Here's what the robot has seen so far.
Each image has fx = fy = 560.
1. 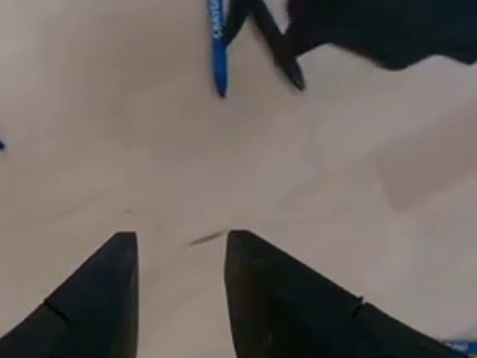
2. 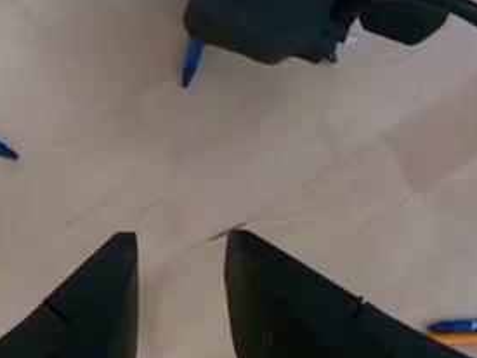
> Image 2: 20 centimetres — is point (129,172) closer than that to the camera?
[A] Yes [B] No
[B]
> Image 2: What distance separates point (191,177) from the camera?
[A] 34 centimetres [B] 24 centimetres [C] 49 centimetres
[A]
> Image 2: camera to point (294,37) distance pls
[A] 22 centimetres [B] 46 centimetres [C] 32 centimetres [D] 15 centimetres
[A]
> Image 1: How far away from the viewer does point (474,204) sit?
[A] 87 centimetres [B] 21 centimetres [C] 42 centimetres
[C]
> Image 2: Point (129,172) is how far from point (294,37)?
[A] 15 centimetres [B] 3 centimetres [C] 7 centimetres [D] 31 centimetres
[A]
